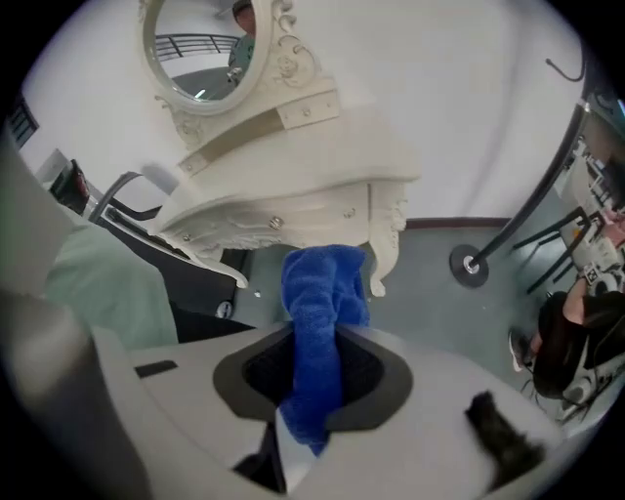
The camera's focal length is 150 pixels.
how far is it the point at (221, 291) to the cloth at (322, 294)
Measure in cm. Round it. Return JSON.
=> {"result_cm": 111}
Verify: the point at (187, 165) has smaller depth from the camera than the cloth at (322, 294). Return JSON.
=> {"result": false}
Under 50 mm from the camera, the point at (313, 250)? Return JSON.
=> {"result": false}
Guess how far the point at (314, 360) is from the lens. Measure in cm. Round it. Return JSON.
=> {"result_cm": 8}
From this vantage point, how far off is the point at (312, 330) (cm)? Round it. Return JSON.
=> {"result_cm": 9}
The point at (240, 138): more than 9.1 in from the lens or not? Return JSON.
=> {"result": true}
